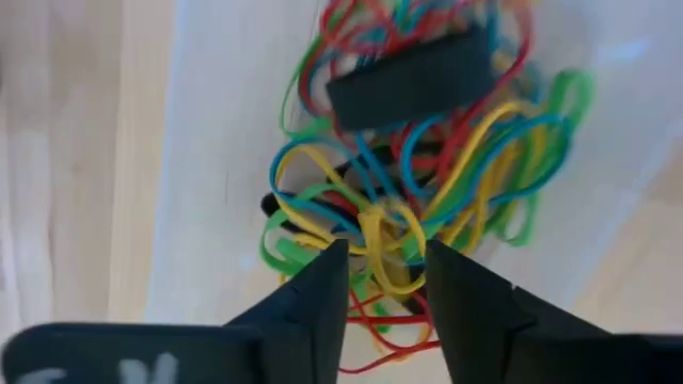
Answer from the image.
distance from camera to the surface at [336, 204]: 149 millimeters.
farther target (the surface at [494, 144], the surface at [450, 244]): The surface at [450, 244].
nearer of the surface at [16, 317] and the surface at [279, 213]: The surface at [279, 213].
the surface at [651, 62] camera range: 136 millimeters.
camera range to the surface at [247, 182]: 192 millimeters.
